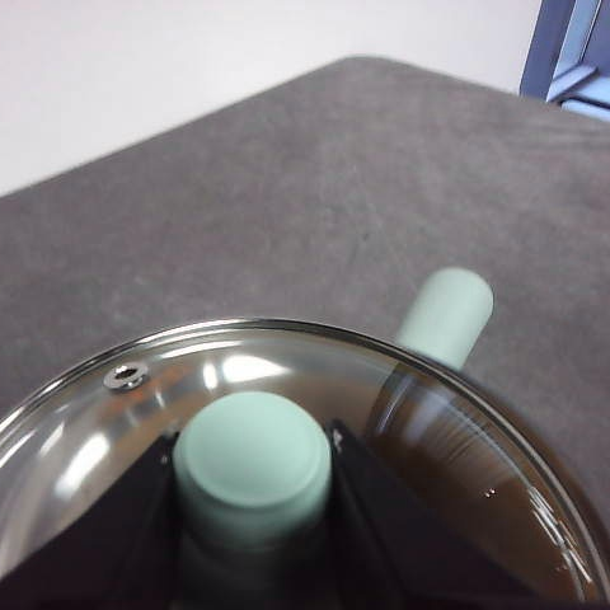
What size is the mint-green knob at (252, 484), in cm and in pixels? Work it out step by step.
Real size ≈ 3.0 cm
Endpoints: (252, 392), (252, 550)
Size in pixels = 550 - 392 = 158 px
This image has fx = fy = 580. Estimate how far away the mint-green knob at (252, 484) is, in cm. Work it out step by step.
Depth = focal length · real size / size in pixels = 580 · 3.0 / 158 = 11.0 cm
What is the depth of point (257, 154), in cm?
60.8
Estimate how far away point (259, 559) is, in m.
0.105
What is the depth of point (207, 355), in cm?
18.5
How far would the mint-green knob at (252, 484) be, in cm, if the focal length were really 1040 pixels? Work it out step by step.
Depth = focal length · real size / size in pixels = 1040 · 3.0 / 158 = 19.7 cm
